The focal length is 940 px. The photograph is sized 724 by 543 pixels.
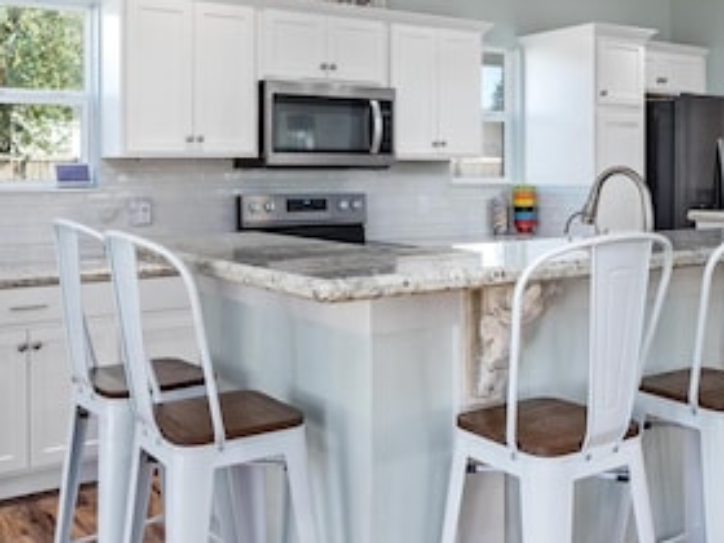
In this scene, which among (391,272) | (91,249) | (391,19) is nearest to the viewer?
(391,272)

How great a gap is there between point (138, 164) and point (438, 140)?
1616 mm

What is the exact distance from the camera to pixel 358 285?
1.72 m

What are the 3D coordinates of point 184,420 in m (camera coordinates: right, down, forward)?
(-0.36, 0.30, 1.96)

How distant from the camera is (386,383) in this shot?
1966mm

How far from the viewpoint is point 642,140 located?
570 centimetres

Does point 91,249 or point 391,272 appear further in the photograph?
point 91,249

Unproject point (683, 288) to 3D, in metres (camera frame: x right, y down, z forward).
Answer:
(0.88, 0.04, 2.54)

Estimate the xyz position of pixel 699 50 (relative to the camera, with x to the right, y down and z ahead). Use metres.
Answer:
(2.29, -1.50, 6.19)

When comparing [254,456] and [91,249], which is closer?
[254,456]

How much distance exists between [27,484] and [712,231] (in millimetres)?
2743

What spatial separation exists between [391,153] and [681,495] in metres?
2.64

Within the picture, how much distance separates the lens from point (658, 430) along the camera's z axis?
2.54m

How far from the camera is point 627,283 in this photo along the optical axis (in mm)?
1753

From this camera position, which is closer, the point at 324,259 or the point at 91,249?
the point at 324,259

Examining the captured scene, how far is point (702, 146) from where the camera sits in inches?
221

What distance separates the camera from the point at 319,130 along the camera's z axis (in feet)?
15.1

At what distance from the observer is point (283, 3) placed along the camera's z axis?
4.42 meters

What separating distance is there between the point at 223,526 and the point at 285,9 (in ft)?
8.82

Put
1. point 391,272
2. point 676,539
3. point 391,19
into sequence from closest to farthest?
point 391,272 → point 676,539 → point 391,19

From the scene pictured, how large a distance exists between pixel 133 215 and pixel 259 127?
0.72 m

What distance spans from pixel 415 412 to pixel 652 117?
4244 mm

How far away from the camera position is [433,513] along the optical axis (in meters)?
2.08
